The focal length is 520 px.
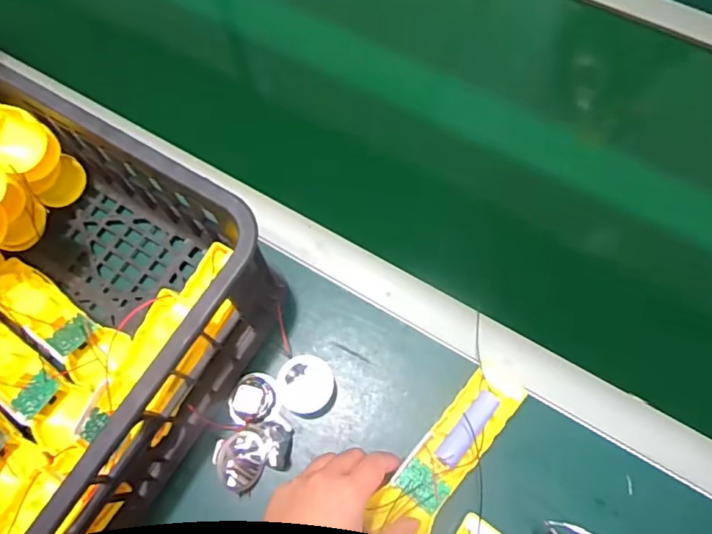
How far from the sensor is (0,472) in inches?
15.92

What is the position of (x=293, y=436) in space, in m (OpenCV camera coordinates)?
(-0.052, 0.140, 0.432)

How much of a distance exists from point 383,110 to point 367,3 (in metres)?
0.171

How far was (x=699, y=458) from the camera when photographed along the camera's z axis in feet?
1.345

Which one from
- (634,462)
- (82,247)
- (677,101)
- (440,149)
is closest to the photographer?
(634,462)

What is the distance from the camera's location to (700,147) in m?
0.700

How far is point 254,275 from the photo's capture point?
408mm

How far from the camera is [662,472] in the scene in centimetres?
41.3

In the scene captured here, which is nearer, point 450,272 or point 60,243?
point 60,243

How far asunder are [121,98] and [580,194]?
33.68 inches

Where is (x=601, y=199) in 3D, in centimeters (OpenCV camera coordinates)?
(37.5, -10.3, 80.0)

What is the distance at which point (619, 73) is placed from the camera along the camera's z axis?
2.454 feet

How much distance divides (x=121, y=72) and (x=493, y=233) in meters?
0.760

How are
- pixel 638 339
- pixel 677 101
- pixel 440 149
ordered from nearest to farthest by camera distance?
pixel 677 101 < pixel 638 339 < pixel 440 149

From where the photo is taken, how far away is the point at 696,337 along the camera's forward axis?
0.719m

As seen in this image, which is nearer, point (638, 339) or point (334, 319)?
point (334, 319)

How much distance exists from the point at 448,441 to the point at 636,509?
0.498 feet

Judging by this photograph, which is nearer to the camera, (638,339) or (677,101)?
(677,101)

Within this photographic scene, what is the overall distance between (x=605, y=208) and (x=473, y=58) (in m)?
0.311

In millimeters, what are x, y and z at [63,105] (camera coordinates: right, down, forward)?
(-219, -120, 392)

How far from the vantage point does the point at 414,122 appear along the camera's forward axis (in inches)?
35.16

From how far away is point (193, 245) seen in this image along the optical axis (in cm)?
49.0

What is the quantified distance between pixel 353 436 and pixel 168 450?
0.149 meters
